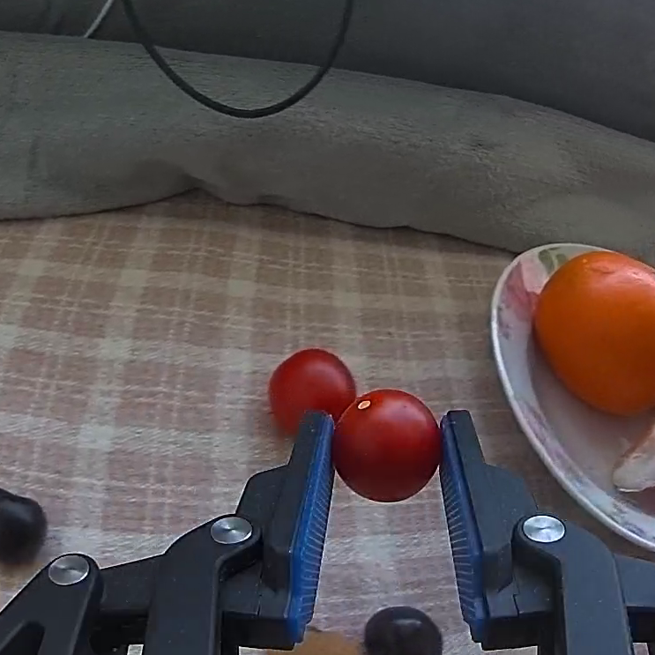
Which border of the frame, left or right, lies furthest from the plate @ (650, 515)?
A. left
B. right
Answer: A
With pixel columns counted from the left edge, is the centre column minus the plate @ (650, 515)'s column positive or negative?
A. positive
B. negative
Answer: B
